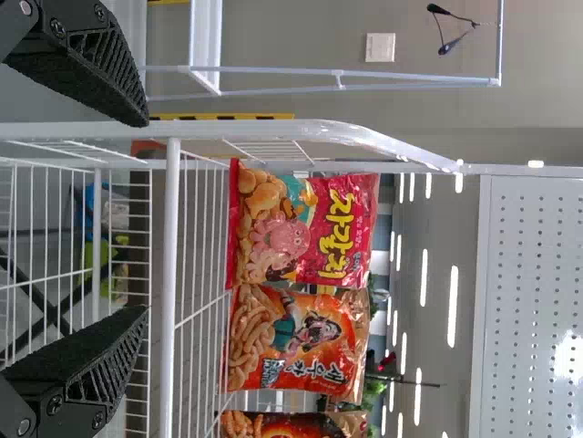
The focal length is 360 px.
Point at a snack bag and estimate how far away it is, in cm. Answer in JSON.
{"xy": [302, 230], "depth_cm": 46.8}
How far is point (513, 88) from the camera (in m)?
1.431
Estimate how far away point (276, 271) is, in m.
0.472
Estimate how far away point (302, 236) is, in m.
0.470
